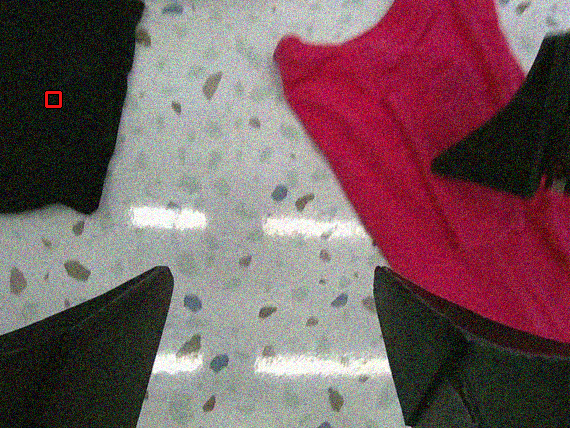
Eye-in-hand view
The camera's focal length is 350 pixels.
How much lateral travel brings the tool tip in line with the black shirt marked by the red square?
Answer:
Left: 171 millimetres.
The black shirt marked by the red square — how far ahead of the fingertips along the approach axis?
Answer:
161 millimetres.
